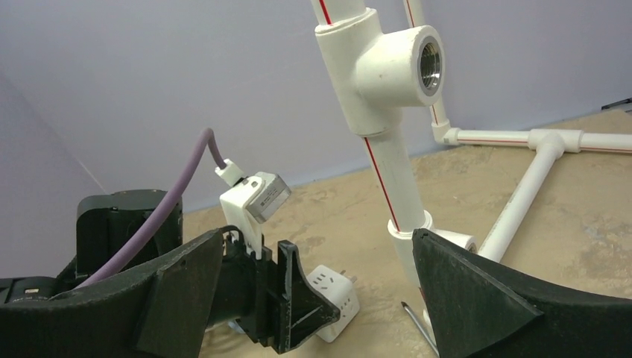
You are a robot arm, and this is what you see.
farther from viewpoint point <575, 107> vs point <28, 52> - Point <28, 52>.
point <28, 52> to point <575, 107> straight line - 108 cm.
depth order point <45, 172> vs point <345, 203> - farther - Point <45, 172>.
